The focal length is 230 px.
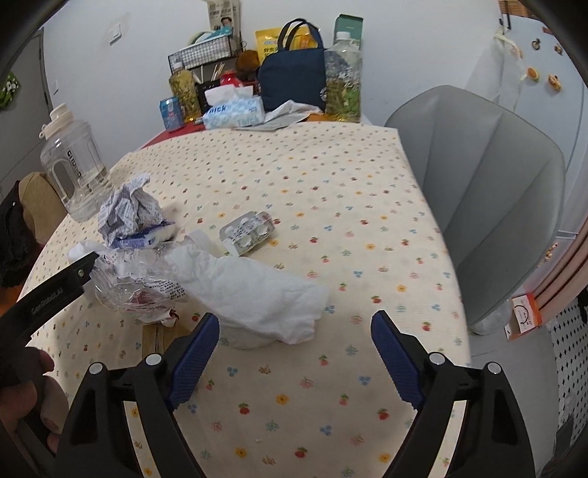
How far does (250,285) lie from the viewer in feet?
0.520

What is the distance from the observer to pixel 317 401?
120mm

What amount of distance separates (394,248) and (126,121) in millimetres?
1333

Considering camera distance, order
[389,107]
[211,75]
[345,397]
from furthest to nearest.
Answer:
[389,107] → [211,75] → [345,397]

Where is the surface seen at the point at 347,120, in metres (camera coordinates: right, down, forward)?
(0.126, -0.306, 0.448)

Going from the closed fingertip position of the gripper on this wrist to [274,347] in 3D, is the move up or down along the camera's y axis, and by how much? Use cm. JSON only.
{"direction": "down", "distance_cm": 3.0}

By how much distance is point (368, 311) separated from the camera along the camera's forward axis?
0.160 metres

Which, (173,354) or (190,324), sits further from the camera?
(190,324)

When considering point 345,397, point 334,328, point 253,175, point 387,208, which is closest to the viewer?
point 345,397

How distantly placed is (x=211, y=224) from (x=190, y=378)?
18.8cm

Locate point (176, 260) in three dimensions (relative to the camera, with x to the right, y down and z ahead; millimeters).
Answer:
(-81, 6, 143)

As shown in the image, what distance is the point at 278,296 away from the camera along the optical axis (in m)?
0.156

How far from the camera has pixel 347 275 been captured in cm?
18.3

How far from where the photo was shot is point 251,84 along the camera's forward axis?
0.621 m

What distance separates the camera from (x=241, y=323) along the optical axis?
0.136 metres

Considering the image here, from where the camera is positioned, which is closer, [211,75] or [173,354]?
[173,354]

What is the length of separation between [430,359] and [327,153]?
333 millimetres

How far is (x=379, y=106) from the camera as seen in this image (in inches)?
29.36

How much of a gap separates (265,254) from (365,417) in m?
0.155

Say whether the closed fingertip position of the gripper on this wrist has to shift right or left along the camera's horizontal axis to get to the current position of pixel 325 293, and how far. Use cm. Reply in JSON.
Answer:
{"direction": "right", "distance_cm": 2.3}

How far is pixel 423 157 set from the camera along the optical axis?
17.62 inches

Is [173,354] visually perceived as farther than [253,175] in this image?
No

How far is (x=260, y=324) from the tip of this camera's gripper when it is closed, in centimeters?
2.6

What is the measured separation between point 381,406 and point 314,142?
0.389m

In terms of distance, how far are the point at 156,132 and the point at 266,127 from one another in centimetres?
82.3

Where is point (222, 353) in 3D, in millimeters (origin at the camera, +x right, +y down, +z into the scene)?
(-51, 72, 145)

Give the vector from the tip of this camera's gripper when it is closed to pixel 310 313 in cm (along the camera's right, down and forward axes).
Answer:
(1.1, 0.6, 2.5)
